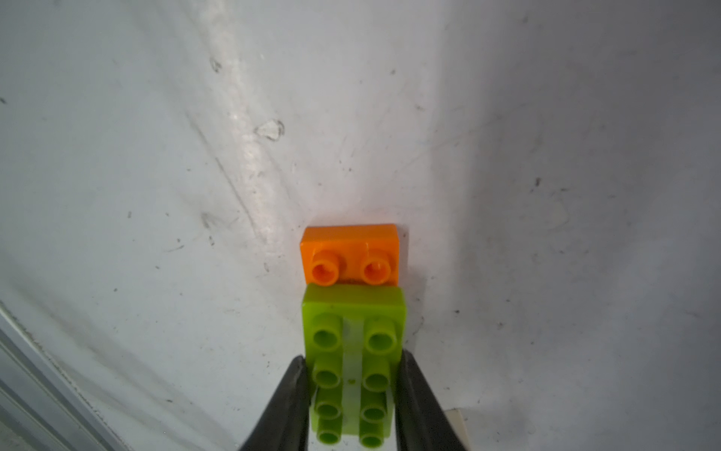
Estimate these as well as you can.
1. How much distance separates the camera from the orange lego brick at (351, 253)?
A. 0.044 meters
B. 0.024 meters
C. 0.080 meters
C
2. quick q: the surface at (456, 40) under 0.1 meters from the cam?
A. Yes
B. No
A
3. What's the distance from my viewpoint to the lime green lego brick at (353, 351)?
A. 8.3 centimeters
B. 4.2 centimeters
A
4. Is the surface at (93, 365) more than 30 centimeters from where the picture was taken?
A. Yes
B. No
B
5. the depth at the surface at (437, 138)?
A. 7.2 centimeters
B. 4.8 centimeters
A
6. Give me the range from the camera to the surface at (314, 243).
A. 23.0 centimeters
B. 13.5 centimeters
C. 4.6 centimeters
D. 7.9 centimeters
D
